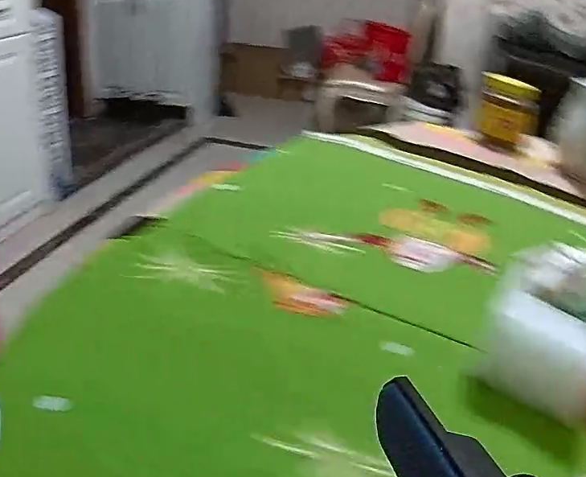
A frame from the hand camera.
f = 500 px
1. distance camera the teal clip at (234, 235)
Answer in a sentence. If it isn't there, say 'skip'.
skip
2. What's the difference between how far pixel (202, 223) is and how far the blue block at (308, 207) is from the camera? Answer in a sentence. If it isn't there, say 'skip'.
skip
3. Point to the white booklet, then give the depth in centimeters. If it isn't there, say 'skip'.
skip
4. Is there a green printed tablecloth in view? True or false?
True
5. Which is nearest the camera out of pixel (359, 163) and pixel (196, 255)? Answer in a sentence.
Of pixel (359, 163) and pixel (196, 255), the one in front from the camera's view is pixel (196, 255).
